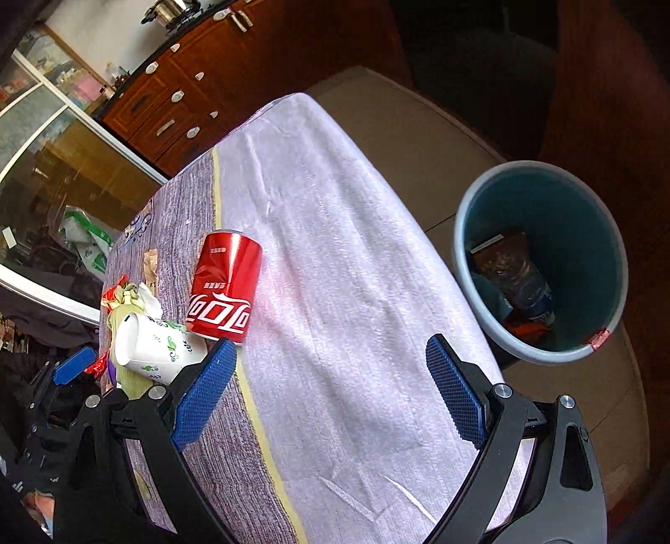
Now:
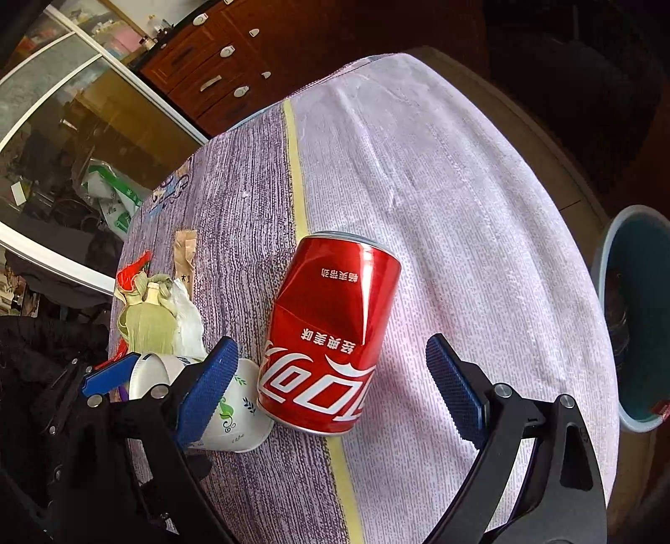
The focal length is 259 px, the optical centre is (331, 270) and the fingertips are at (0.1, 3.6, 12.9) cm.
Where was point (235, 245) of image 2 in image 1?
[182, 256]
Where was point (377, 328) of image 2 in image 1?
[240, 276]
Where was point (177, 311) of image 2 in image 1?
[144, 306]
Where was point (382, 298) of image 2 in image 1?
[245, 261]
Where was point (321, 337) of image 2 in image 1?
[212, 284]
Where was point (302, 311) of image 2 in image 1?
[203, 273]
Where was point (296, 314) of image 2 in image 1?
[201, 276]
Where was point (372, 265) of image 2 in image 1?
[238, 243]
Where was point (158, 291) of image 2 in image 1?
[130, 295]
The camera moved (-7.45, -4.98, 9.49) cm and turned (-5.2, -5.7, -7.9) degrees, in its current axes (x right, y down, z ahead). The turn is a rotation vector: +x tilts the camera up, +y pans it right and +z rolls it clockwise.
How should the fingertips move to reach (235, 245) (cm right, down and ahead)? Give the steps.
Match in image 1: (182, 256)
Lens distortion: too large to triangulate
Estimated depth: about 22.2 cm
Right of the camera: about -8.7 cm
Down from the camera: about -2.2 cm
Offset = (right, down, depth) - fingertips = (-8.7, -2.2, 22.2) - (0.1, 3.6, 12.9) = (-8.8, -5.8, 9.3) cm
Would the fingertips close on that exact spot? no
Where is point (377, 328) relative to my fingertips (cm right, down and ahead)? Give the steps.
Match in image 1: (240, 276)
Lens distortion: small
Without the rotation = (240, 276) rotated by (5.2, 5.7, 7.9) degrees = (269, 242)
Disparity in x = 269 - 377 = -108 px
Pixels from centre = 269 - 331 = -62 px
Depth = (focal length * move right - pixels from centre * move ahead) / disparity = (259 * (-7.45) - (-62) * 9.49) / (-108) = (-1929.55 - (-588.38)) / (-108) = -1341.17 / (-108) = 12.4 cm
Right of the camera: about 2.3 cm
Down from the camera: about 2.9 cm
Offset = (right, down, depth) - fingertips = (2.3, 2.9, 12.4) - (0.1, 3.6, 12.9) = (2.2, -0.7, -0.5) cm
Would the fingertips close on that exact spot? maybe
